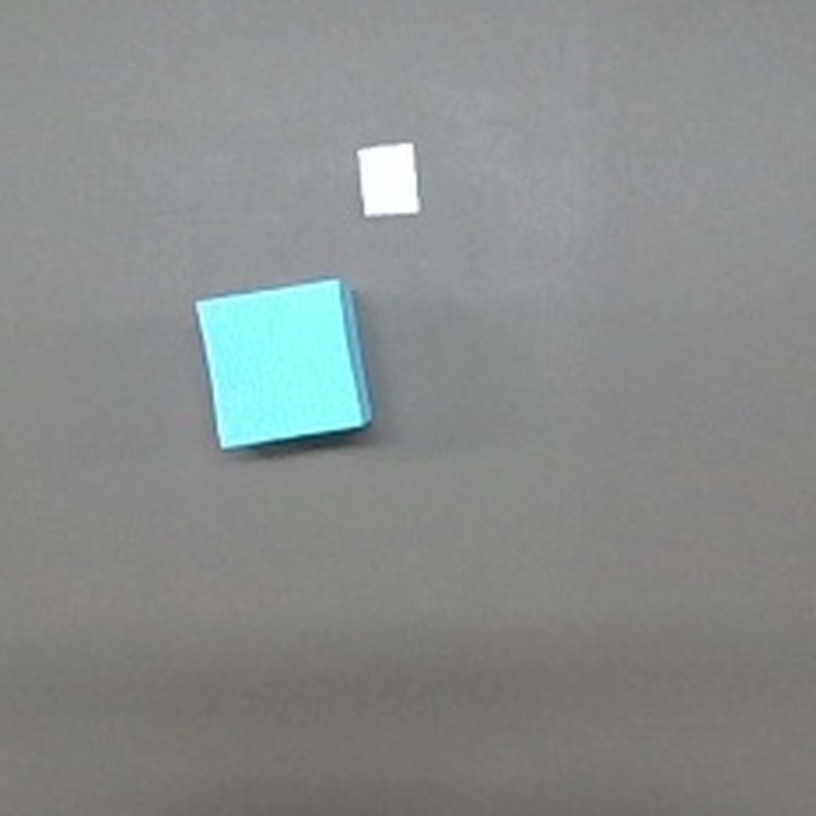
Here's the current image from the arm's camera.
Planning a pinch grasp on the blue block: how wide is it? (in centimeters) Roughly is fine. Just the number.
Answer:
6
